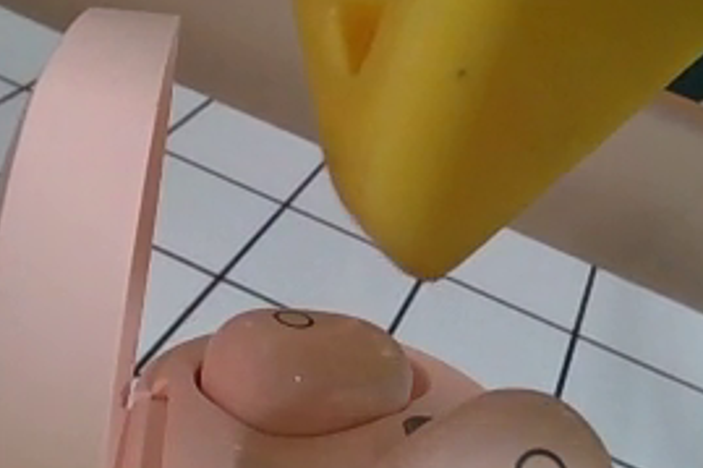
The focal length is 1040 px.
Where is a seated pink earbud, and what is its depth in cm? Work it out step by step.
Position in the image: (294, 372)
Endpoints: (202, 372), (414, 372)
Span in pixels = 414 - 202 = 212 px
Physical span ≈ 2.1 cm
Distance = focal length × physical span / span in pixels = 1040 × 2.1 / 212 = 10.3 cm
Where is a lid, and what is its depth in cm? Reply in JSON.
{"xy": [71, 215], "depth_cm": 6.8}
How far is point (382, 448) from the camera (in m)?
0.093
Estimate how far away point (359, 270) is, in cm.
63.5
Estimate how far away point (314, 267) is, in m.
0.626
